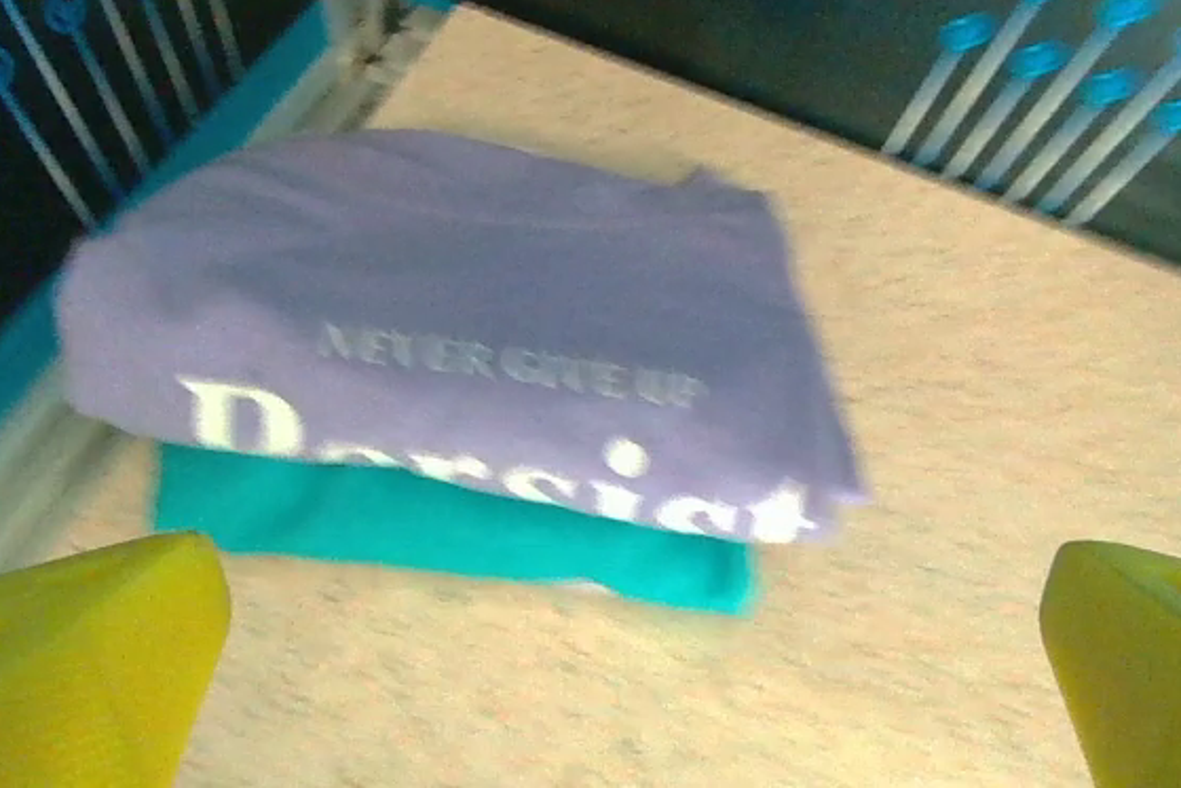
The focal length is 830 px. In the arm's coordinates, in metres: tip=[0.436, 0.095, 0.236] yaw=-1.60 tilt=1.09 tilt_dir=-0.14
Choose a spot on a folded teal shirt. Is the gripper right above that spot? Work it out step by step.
Folded teal shirt: pixel (474, 541)
Going straight down, the gripper lands at: (496, 757)
Error right in the picture ≈ -0.016 m
Error up in the picture ≈ 0.061 m
Picture right, in the arm's axes = (cos(yaw), sin(yaw)) = (cos(-1.60), sin(-1.60)) = (-0.029, -1.000)
Picture up, in the arm's axes = (-sin(yaw), cos(yaw)) = (1.000, -0.029)
Move = error right × picture right + error up × picture up = -0.016 × (-0.029, -1.000) + 0.061 × (1.000, -0.029) = (0.061, 0.014) m
New position = tip + move = (0.436, 0.095) + (0.061, 0.014) = (0.497, 0.109) m
Distance to move = √(0.061² + 0.014²) = 0.063 m
Lined up (within 0.02 m)? 0.063 ≥ 0.02, so no
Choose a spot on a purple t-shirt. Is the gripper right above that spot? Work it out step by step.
Purple t-shirt: pixel (453, 313)
Going straight down, the gripper lands at: (496, 757)
Error right in the picture ≈ -0.031 m
Error up in the picture ≈ 0.117 m
Picture right, in the arm's axes = (cos(yaw), sin(yaw)) = (cos(-1.60), sin(-1.60)) = (-0.029, -1.000)
Picture up, in the arm's axes = (-sin(yaw), cos(yaw)) = (1.000, -0.029)
Move = error right × picture right + error up × picture up = -0.031 × (-0.029, -1.000) + 0.117 × (1.000, -0.029) = (0.118, 0.028) m
New position = tip + move = (0.436, 0.095) + (0.118, 0.028) = (0.554, 0.123) m
Distance to move = √(0.118² + 0.028²) = 0.121 m
Lined up (within 0.02 m)? 0.121 ≥ 0.02, so no
